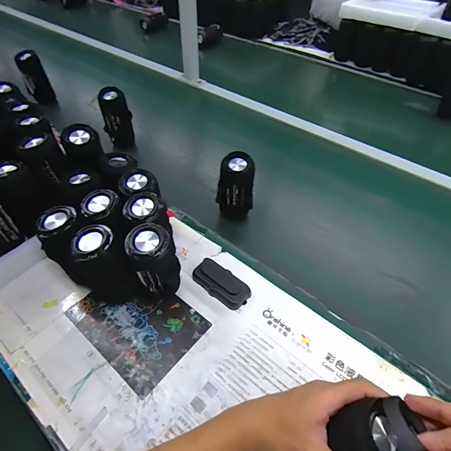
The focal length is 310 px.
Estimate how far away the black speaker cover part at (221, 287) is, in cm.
54.5
